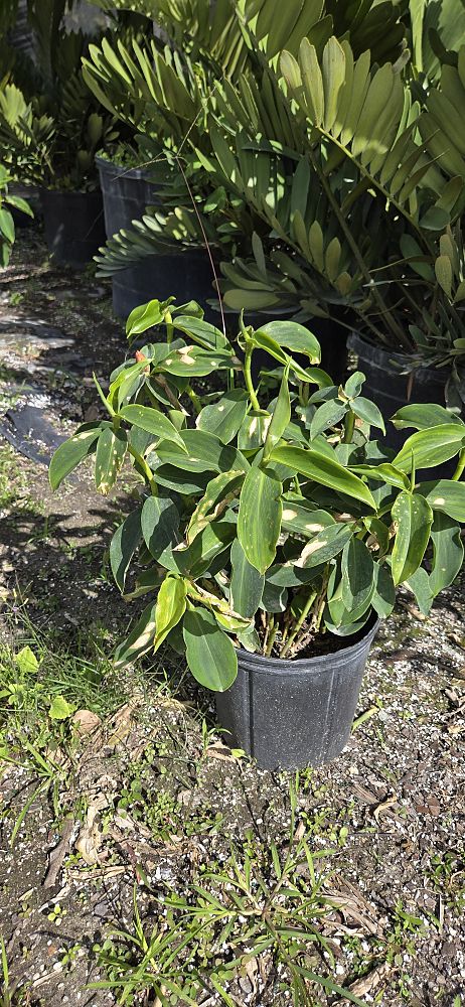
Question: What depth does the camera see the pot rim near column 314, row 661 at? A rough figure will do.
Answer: 208 centimetres

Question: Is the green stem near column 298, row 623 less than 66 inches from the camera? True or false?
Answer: false

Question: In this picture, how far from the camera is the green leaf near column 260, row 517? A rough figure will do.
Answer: 175 centimetres

